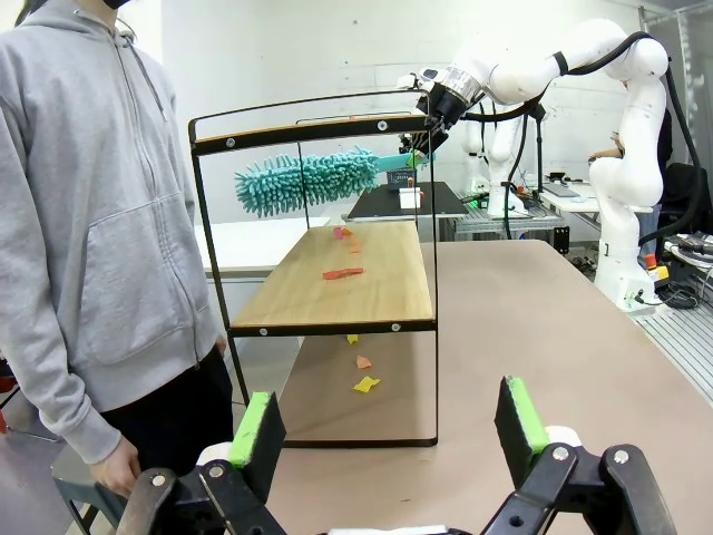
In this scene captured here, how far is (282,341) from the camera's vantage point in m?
2.48

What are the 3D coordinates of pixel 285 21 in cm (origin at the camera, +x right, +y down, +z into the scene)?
(-65.3, -231.6, 318.4)

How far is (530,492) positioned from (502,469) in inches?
13.59

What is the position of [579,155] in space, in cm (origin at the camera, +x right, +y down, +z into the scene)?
(212.9, -112.7, 334.5)

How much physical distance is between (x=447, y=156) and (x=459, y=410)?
3.11 meters

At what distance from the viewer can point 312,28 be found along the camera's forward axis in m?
3.20

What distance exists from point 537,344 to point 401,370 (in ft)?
0.73

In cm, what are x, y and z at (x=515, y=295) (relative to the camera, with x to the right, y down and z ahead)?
(31.5, 4.4, 76.2)

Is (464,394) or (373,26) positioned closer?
(464,394)

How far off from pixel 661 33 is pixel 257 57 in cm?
386.1

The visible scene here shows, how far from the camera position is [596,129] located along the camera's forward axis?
3.27 metres

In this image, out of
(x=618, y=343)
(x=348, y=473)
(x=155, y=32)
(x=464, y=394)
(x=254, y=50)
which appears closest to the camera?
(x=348, y=473)

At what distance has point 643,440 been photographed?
355 millimetres

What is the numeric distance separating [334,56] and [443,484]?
3.65 metres

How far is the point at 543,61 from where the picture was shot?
668 millimetres

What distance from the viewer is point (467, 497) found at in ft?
1.11

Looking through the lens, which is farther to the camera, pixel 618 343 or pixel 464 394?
pixel 618 343

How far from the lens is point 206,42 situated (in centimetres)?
227.4

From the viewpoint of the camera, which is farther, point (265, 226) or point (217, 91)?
point (217, 91)

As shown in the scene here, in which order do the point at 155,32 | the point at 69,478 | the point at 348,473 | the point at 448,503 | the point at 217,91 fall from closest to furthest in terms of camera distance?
1. the point at 448,503
2. the point at 348,473
3. the point at 69,478
4. the point at 155,32
5. the point at 217,91

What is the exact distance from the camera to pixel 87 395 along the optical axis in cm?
39.9

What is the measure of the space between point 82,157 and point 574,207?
7.180ft

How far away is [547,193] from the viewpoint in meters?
2.29
